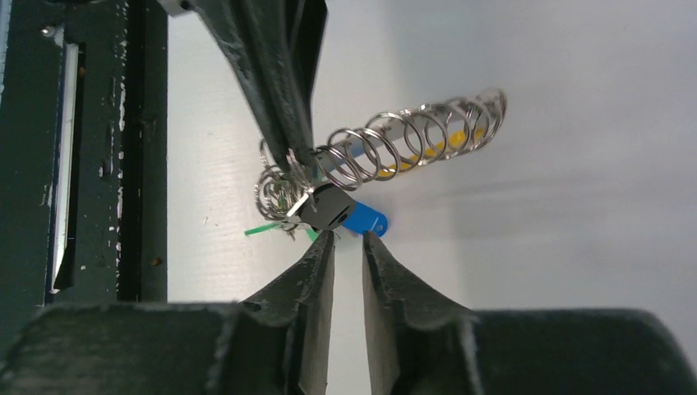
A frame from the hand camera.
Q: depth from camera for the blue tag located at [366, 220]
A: 26.8 centimeters
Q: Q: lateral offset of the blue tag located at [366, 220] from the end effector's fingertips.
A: 1.4 centimeters right
